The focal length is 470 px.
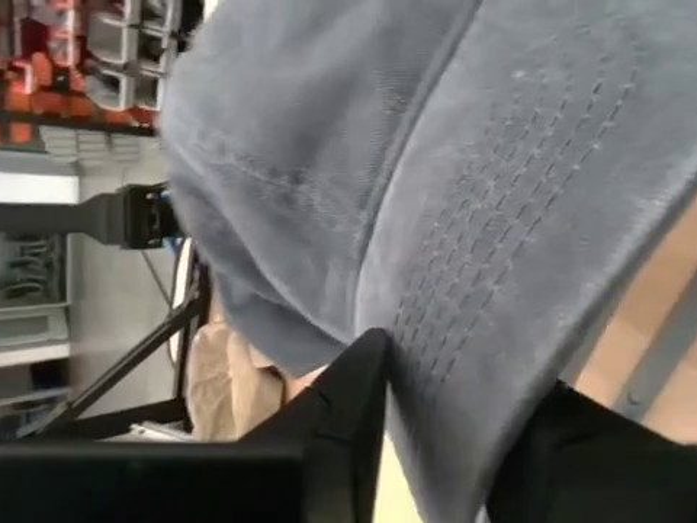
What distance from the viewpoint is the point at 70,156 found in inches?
105.07

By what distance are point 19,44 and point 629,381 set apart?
246.2 cm

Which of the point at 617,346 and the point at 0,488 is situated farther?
the point at 617,346

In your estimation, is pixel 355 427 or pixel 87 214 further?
pixel 87 214

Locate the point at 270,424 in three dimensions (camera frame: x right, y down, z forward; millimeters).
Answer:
(-10, 22, 63)

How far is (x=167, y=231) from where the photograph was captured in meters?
0.704

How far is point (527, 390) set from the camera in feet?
0.226

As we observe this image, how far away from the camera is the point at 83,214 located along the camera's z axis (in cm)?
65.1

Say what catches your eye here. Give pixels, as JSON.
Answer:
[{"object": "hat", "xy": [385, 161]}]

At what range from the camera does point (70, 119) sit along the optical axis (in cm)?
251.5

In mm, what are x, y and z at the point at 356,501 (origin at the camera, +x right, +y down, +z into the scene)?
(1, 32, 62)

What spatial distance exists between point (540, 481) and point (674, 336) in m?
0.235

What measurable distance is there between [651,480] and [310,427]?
0.038 metres

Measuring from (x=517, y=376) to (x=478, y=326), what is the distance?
11 millimetres

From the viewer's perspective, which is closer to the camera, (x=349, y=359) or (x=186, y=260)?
(x=349, y=359)

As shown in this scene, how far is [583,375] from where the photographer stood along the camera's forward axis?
0.286 meters

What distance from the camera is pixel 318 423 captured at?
0.062m

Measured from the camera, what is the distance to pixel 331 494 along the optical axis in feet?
0.150
